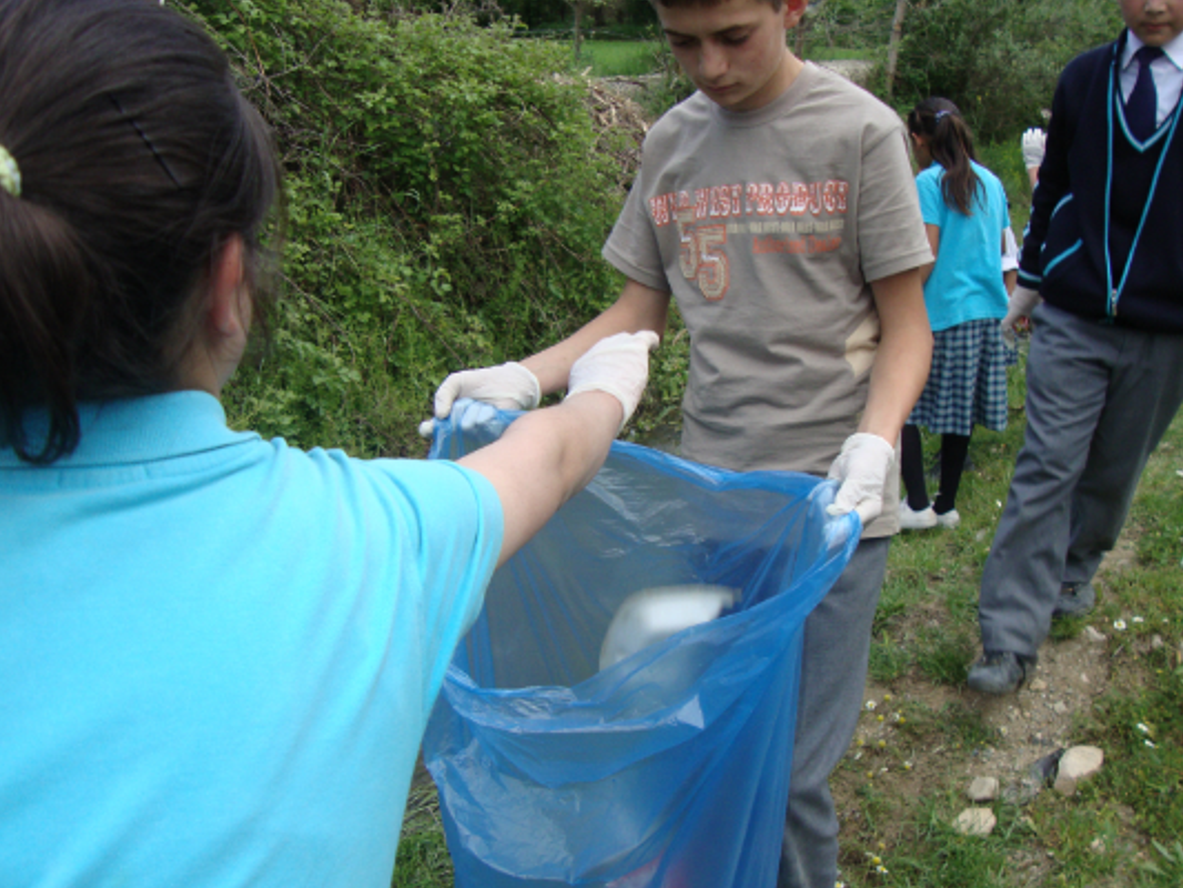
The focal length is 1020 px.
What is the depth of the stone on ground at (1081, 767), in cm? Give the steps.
Edge pixels: (1054, 789), (1099, 748)
Physical span: about 14.7 cm
Apparent span = sqrt((1099 - 1054)^2 + (789 - 748)^2) = 61 px
Depth = focal length * physical span / apparent span = 1020 * 14.7 / 61 = 245.8 cm
